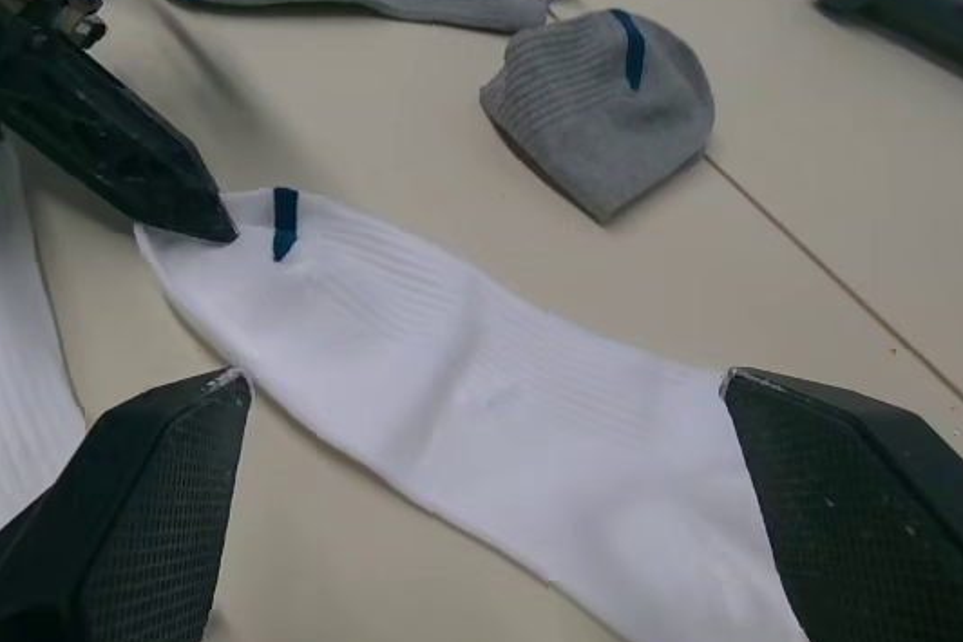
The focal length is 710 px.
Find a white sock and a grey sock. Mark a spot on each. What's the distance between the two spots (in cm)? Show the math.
White sock: at (580, 451), depth: about 20.8 cm
Grey sock: at (600, 94), depth: about 28.5 cm
Gap across the image: about 13.1 cm
Depth gap = 28.5 - 20.8 = 7.7 cm
Total distance = sqrt(gap across the image^2 + depth gap^2) = sqrt(13.1^2 + 7.7^2) = 15.2 cm
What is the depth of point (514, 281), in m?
0.246
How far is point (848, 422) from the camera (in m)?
0.074
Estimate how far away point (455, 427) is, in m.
0.205
